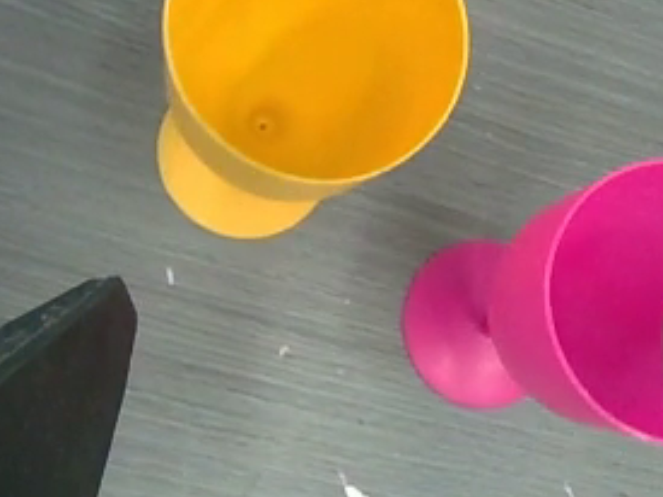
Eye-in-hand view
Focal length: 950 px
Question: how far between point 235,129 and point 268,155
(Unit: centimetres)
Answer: 1.6

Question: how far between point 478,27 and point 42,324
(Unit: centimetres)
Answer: 35.2

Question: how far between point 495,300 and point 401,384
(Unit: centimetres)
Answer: 11.4

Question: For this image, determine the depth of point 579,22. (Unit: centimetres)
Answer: 45.1

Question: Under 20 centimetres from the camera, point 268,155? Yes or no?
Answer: No.

